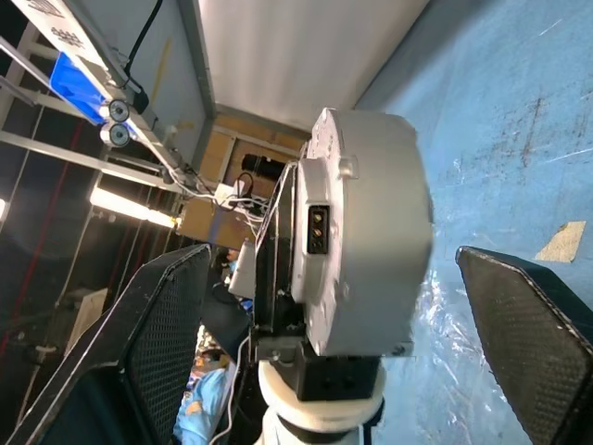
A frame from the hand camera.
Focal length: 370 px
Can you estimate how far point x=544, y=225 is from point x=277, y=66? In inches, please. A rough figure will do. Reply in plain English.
I'd say 31 inches.
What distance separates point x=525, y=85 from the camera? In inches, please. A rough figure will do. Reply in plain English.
Point x=525, y=85 sits about 12 inches away.
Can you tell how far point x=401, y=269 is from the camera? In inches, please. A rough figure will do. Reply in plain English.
About 3 inches from the camera.
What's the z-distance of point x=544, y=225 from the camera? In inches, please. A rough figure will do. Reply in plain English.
It's about 9 inches away.
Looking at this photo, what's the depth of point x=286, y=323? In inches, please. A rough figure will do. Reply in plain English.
I'd say 6 inches.
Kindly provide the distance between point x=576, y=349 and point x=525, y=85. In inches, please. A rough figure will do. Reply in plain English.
Around 13 inches, point to point.
